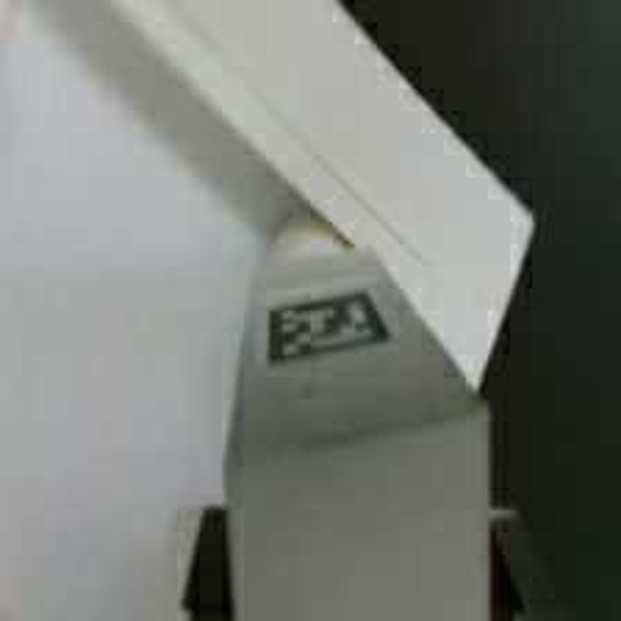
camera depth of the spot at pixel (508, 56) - 5.6 in
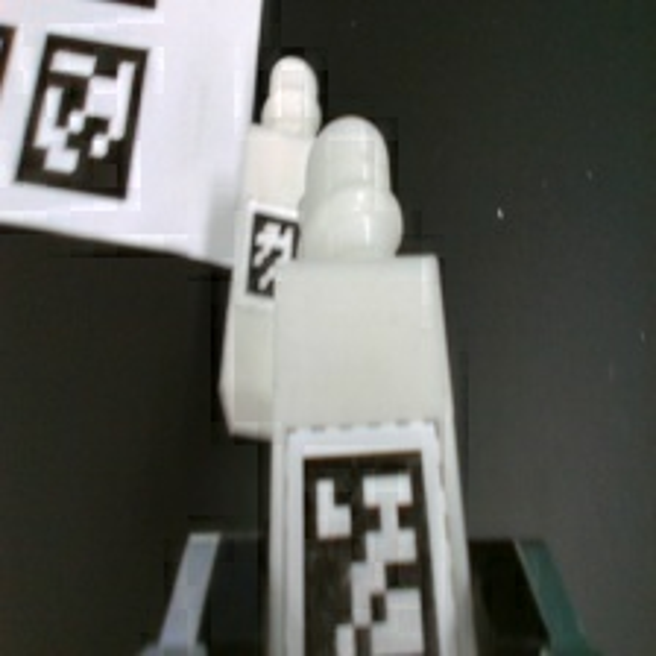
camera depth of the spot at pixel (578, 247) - 8.5 in
